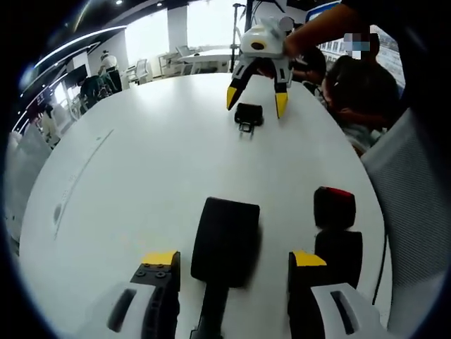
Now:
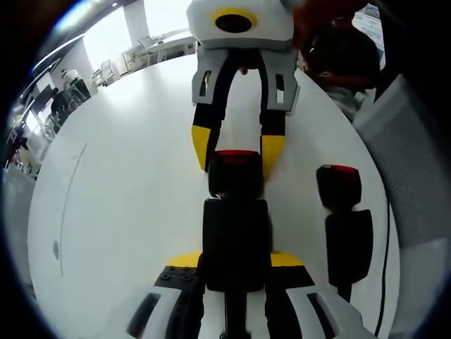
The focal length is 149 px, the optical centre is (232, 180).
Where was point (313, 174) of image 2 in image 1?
[312, 194]
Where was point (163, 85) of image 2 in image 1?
[193, 96]
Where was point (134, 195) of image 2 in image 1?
[146, 182]
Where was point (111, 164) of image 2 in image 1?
[132, 153]
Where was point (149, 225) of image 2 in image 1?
[153, 210]
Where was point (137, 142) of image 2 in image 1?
[160, 139]
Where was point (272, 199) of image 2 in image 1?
[268, 209]
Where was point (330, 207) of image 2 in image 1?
[323, 226]
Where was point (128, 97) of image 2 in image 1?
[159, 100]
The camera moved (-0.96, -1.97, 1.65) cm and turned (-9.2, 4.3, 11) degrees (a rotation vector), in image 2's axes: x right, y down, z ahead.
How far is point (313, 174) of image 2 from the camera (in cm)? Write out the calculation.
In image 1: (312, 194)
Lens distortion: too large to triangulate
Estimated depth ≈ 15.8 cm
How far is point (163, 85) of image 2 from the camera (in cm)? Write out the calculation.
In image 1: (193, 96)
Lens distortion: too large to triangulate
Estimated depth ≈ 28.2 cm
